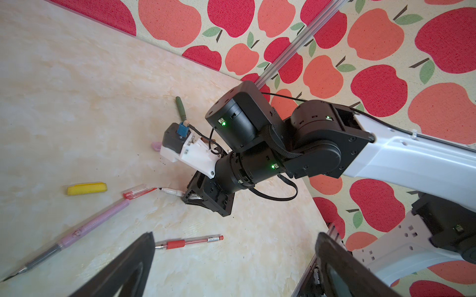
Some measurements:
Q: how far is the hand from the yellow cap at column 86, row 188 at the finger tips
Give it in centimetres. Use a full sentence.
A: The distance from the fingertips to the yellow cap at column 86, row 188 is 24.6 cm.
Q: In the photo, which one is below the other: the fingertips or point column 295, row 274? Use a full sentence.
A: Point column 295, row 274 appears below the fingertips in the photo.
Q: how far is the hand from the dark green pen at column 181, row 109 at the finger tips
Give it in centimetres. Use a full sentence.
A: The distance from the fingertips to the dark green pen at column 181, row 109 is 38.5 cm.
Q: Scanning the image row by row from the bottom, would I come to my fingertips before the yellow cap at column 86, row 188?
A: Yes.
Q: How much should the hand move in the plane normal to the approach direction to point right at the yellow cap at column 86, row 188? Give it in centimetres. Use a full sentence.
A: In gripper coordinates, pointing the fingers straight at the yellow cap at column 86, row 188 calls for a shift of 20.2 cm to the left and 6.7 cm down.
